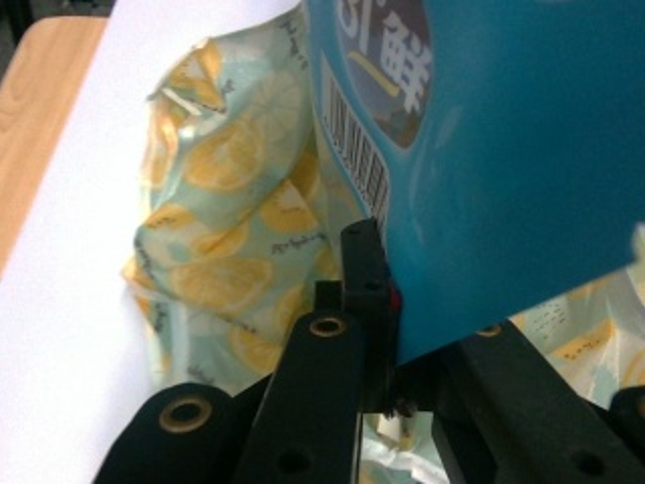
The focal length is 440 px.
pixel (168,29) camera distance = 337 mm
lens-to-pixel (607,301) distance = 163 mm
pixel (61,210) or pixel (53,442) nearer camera = pixel (53,442)
pixel (351,307) camera distance = 82 mm
pixel (269,126) camera distance = 254 mm
